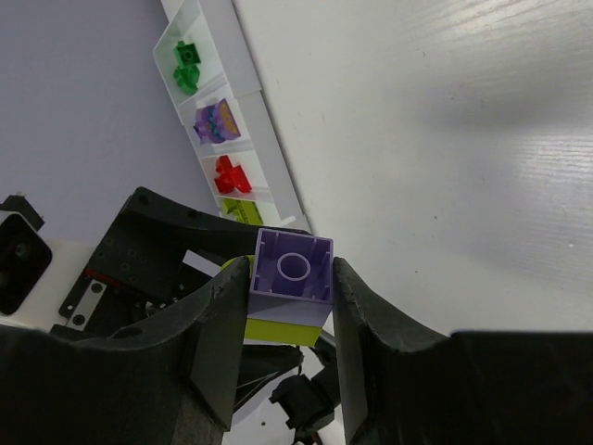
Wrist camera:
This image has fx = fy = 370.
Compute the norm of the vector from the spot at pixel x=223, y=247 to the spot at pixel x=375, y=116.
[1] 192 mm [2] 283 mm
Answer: 1
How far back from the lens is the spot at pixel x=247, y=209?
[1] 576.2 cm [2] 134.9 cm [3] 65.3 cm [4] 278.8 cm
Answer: 3
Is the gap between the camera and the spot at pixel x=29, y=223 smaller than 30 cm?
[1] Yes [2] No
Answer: 1
